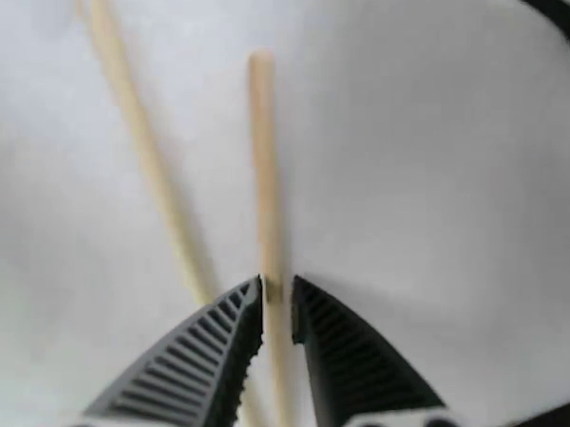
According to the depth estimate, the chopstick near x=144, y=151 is 5in from the camera.
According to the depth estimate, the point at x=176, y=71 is 4in from the camera.
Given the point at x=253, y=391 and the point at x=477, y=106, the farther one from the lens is the point at x=253, y=391.
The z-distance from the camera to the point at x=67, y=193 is 5in.
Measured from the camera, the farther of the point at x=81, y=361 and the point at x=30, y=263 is the point at x=81, y=361.
